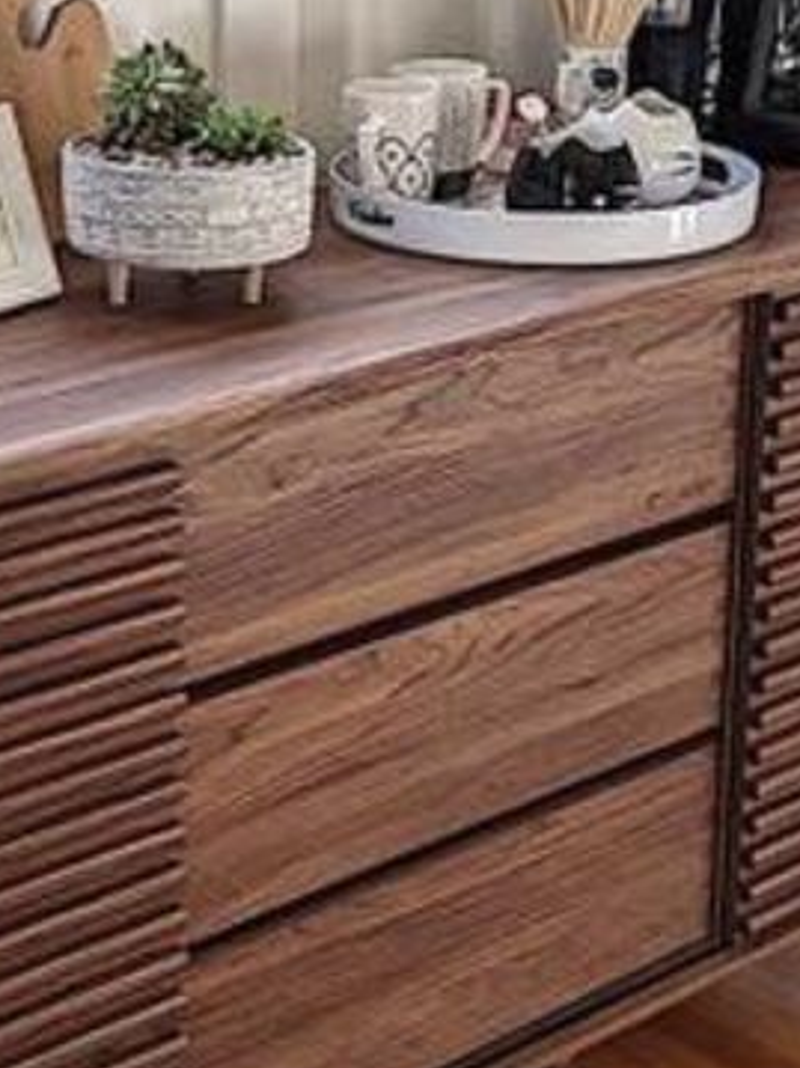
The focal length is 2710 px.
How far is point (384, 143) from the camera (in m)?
1.975
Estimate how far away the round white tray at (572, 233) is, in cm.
189.1
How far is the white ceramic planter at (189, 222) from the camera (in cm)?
176.5
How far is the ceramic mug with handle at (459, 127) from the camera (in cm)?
203.3
